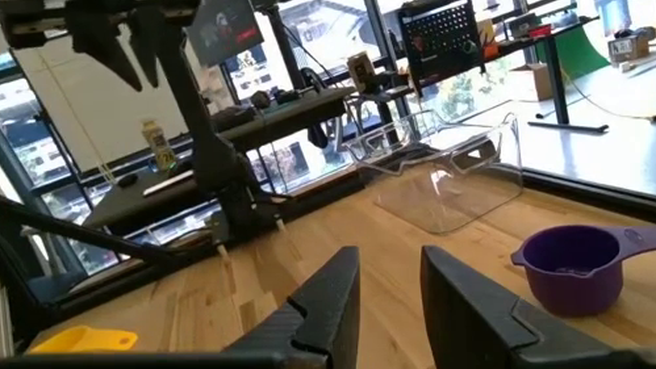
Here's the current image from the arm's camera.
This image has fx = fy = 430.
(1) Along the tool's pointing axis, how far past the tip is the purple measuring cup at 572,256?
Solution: About 0.227 m, forward only.
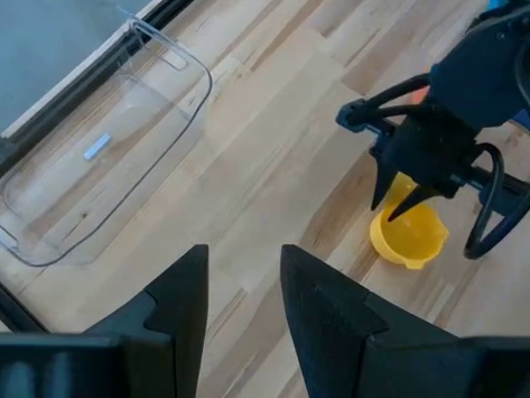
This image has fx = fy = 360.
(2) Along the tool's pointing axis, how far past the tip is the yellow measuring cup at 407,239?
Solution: About 0.276 m, forward only.
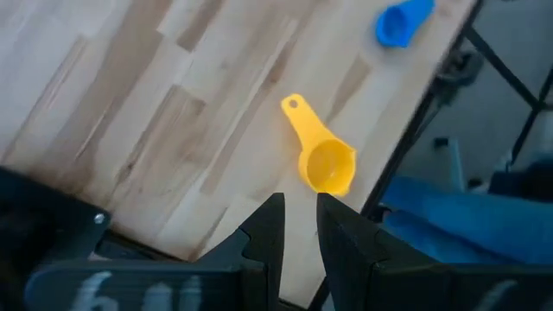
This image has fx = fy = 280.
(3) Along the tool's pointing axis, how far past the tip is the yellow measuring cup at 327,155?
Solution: About 0.263 m, forward only.
